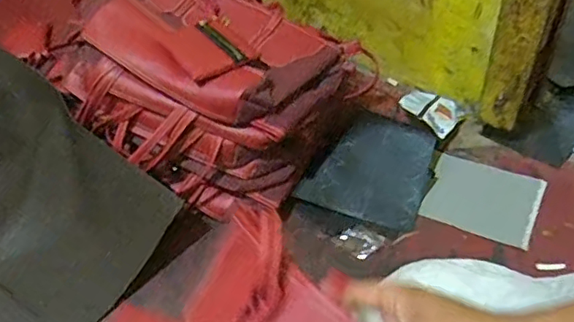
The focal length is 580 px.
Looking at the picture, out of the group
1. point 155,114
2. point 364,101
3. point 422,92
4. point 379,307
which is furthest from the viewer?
point 422,92

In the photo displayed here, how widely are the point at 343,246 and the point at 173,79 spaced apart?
1.141 feet

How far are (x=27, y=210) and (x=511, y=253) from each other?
747 millimetres

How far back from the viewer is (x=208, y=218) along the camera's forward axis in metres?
0.91

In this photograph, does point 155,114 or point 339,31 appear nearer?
point 155,114

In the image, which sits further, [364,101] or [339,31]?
[339,31]

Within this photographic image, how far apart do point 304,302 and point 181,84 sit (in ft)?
1.57

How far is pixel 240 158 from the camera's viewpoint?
854 millimetres

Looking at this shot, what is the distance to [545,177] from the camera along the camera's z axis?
93.0cm

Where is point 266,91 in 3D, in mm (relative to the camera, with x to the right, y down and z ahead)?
(-30, -99, 821)

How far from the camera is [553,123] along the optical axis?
0.99 m

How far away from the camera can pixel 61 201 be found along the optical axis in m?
0.92

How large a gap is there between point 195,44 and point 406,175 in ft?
1.27

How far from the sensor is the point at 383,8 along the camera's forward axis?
40.20 inches

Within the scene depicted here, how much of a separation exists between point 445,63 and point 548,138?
8.52 inches

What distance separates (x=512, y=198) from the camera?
910 millimetres

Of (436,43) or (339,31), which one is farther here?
(339,31)

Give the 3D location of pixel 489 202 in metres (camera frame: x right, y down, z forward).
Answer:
(0.318, 0.065, 0.913)

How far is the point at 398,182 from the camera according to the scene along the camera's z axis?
0.92 m

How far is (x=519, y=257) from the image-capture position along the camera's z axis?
843mm

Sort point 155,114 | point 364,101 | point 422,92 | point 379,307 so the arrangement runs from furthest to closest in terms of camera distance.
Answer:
point 422,92
point 364,101
point 155,114
point 379,307

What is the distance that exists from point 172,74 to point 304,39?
22.3cm

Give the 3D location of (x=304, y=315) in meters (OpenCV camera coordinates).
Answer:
(0.013, 0.110, 0.413)
